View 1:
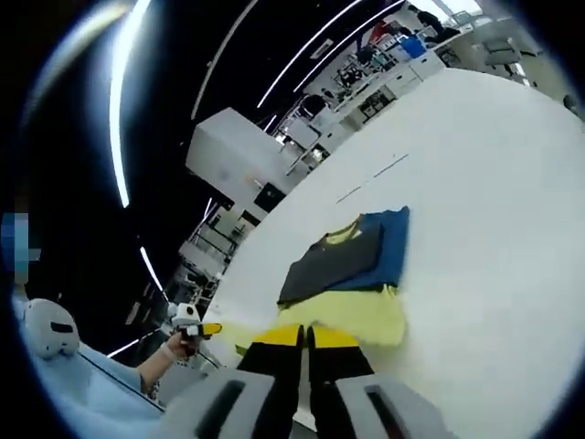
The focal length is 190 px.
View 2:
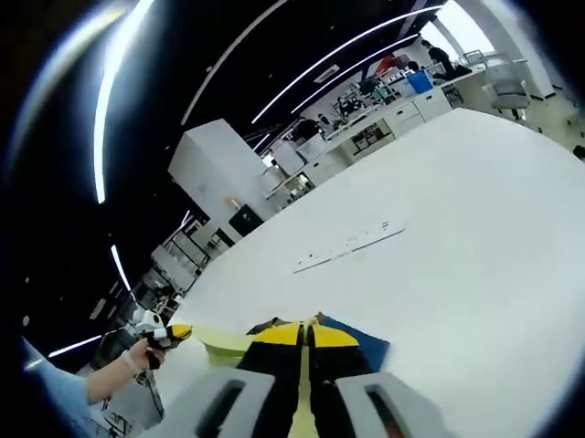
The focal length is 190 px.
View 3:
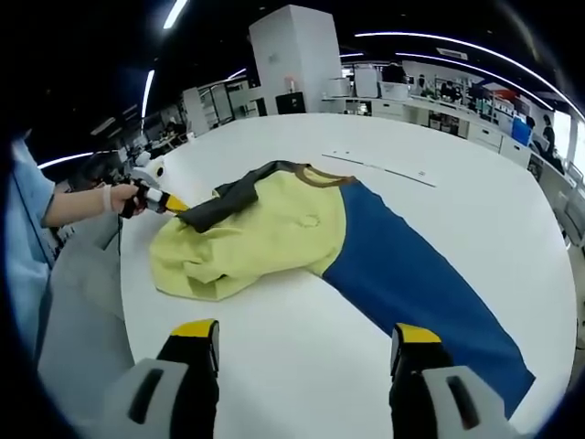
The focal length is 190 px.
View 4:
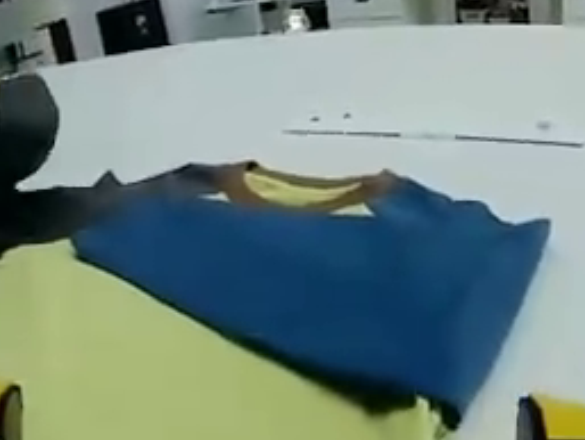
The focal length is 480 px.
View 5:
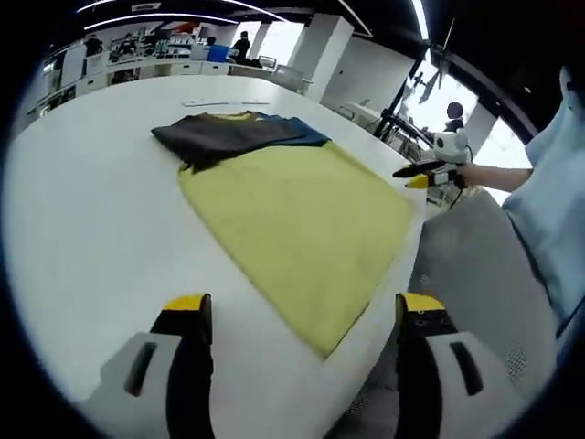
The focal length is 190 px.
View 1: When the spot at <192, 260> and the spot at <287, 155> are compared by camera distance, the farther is the spot at <192, 260>.
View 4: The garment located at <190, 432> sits 0.6 ft from the camera.
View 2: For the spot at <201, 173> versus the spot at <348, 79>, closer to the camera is the spot at <201, 173>.
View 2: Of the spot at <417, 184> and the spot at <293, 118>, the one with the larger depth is the spot at <293, 118>.
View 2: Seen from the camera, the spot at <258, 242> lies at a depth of 3.3 ft.
